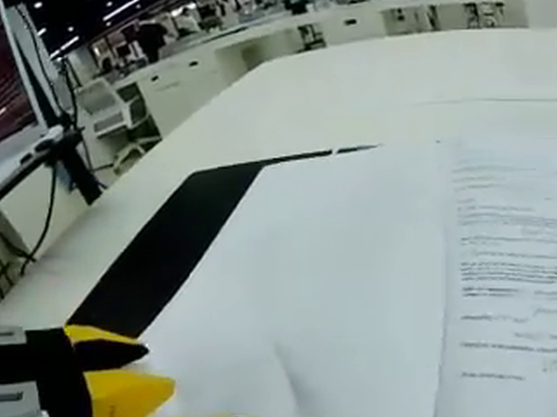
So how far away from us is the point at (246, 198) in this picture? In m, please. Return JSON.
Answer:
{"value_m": 0.354}
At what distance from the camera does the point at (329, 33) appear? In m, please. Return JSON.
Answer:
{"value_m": 2.153}
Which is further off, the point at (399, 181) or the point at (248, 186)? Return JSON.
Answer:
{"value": "point at (248, 186)"}
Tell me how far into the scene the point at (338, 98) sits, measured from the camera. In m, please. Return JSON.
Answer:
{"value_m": 0.544}
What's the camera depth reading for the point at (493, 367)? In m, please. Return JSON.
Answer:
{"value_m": 0.133}
